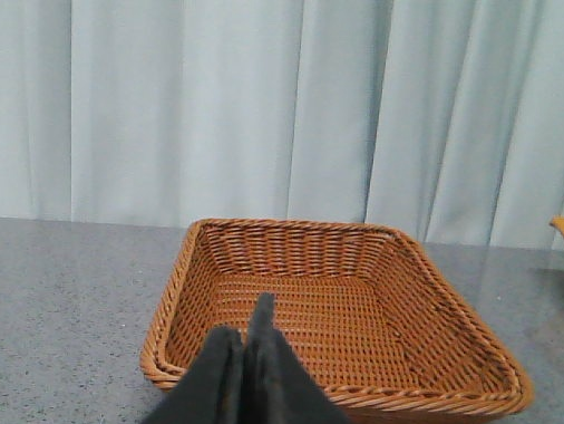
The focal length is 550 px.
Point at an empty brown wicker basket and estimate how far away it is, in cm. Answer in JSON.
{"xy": [417, 395], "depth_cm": 31.7}
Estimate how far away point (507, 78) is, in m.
0.745
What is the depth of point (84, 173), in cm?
77.1
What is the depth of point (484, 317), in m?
0.574
